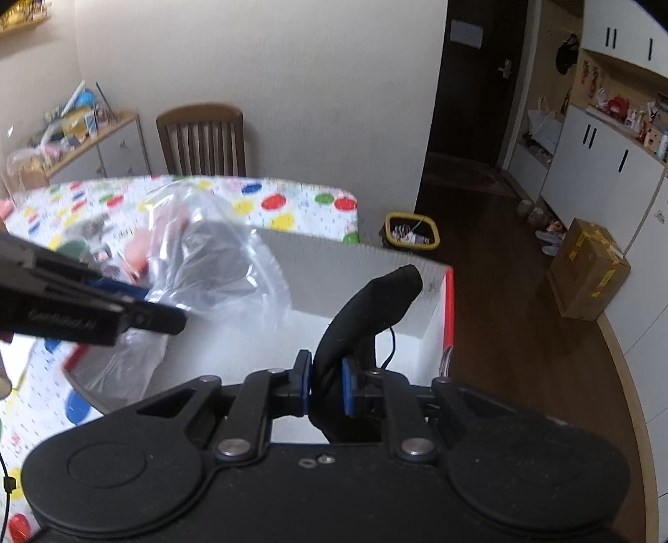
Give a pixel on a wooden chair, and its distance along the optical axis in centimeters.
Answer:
(201, 142), 113.8 centimeters

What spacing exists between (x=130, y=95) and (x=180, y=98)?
269 millimetres

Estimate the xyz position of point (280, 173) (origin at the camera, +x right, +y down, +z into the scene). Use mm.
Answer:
(-199, -467, 1245)

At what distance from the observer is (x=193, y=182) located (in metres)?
0.567

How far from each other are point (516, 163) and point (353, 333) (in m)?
2.841

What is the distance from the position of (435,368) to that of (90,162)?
1.250 m

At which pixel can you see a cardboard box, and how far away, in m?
[589, 272], 1.057 m

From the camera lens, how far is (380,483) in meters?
0.051

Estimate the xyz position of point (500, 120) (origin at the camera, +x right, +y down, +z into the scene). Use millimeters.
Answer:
(1524, -1455, 2165)

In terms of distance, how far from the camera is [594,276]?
41.30 inches

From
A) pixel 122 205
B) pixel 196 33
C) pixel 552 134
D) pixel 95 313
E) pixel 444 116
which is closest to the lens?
pixel 95 313

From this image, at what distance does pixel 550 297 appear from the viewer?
136.0 cm

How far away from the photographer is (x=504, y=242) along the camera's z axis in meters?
1.680

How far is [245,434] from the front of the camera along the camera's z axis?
6.5 centimetres

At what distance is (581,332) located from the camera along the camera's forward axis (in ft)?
3.881

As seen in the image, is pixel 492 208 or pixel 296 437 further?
pixel 492 208

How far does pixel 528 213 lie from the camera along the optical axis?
1880 mm

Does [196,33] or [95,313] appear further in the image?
[196,33]

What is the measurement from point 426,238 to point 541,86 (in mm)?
2033

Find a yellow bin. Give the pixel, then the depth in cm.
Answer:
[411, 232], 127.1 cm
